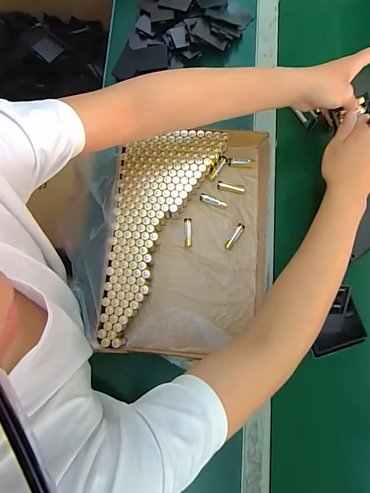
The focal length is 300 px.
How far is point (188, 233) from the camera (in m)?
0.520
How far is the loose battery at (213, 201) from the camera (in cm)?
52.9
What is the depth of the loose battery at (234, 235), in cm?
51.9
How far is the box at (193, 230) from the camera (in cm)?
50.4
